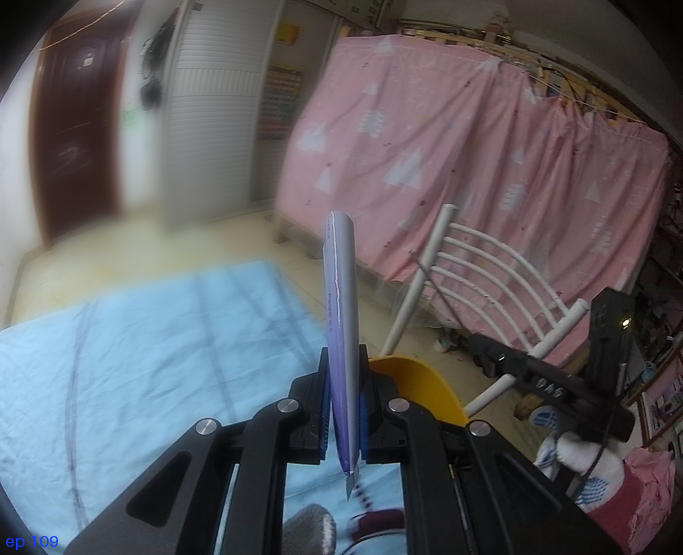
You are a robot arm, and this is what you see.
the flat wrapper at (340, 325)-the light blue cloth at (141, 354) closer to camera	the flat wrapper
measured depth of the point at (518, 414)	1.051 m
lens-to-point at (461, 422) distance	0.349 m
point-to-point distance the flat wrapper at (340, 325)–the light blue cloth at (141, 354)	0.223 m
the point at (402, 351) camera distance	1.305 m
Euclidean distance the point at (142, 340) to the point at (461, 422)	0.447 m
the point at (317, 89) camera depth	1.285 m
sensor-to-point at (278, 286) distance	0.317 m
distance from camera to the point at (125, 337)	0.200 m
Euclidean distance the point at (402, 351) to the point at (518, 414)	0.757 m
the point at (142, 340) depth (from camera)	0.206 m
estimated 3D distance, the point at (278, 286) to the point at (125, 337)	0.195 m
